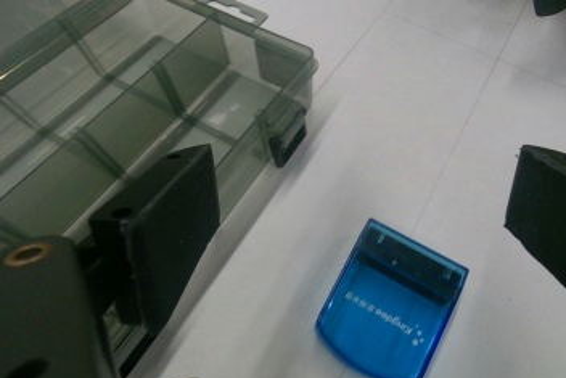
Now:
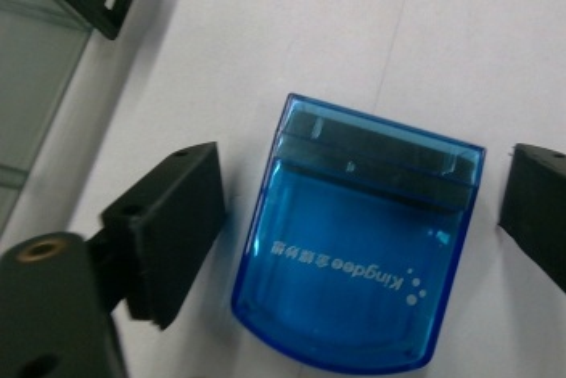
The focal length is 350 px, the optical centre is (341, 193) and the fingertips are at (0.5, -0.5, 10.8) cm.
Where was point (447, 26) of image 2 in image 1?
[461, 197]
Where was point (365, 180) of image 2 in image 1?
[401, 271]
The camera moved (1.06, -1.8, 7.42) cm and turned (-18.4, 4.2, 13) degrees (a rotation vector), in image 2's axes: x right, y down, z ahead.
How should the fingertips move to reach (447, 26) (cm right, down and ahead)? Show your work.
In image 1: (461, 197)
Lens distortion: small
With the camera's turn undone = (461, 197) rotated by (18.4, -4.2, -13) degrees = (424, 57)
Disparity in y = 57 - 26 = 31 px
Pixels from centre = 57 - 193 = -136 px
Depth = (focal length * move down - pixels from centre * move ahead) / disparity = (350 * (-1.8) - (-136) * 7.42) / 31 = (-630 - (-1009.12)) / 31 = 379.12 / 31 = 12.2 cm
Right of the camera = (x - centre x) * depth / focal length = (447 - 341) * 12.2 / 350 = 3.7 cm
Down from the camera = (y - centre y) * depth / focal length = (26 - 193) * 12.2 / 350 = -5.8 cm
From the fingertips = (right, down, depth) - fingertips = (3.7, -5.8, 12.2) - (0.5, -0.5, 10.8) = (3.2, -5.3, 1.4) cm
Between the fingers? no
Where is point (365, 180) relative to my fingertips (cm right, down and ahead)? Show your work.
In image 1: (401, 271)
Lens distortion: small
With the camera's turn undone = (401, 271) rotated by (18.4, -4.2, -13) degrees = (377, 146)
Disparity in y = 146 - 180 = -34 px
Pixels from centre = 146 - 193 = -47 px
Depth = (focal length * move down - pixels from centre * move ahead) / disparity = (350 * (-1.8) - (-47) * 7.42) / (-34) = (-630 - (-348.74)) / (-34) = -281.26 / (-34) = 8.3 cm
Right of the camera = (x - centre x) * depth / focal length = (365 - 341) * 8.3 / 350 = 0.6 cm
Down from the camera = (y - centre y) * depth / focal length = (180 - 193) * 8.3 / 350 = -0.3 cm
From the fingertips = (right, down, depth) - fingertips = (0.6, -0.3, 8.3) - (0.5, -0.5, 10.8) = (0.1, 0.2, -2.5) cm
Between the fingers? yes
